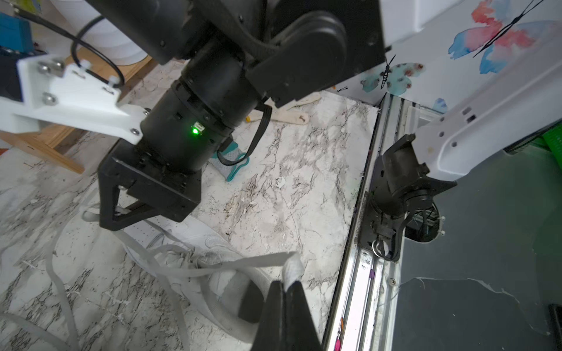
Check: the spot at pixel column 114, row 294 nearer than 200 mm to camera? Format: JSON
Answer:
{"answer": false}
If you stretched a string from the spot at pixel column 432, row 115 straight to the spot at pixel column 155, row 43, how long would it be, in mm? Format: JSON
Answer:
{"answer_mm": 615}
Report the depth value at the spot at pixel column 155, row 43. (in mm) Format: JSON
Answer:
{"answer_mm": 102}
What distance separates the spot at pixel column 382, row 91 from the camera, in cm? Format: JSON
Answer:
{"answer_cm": 54.5}
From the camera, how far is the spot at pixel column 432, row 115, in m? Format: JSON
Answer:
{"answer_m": 0.509}
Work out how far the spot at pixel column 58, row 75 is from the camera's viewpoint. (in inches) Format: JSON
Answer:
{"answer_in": 4.9}
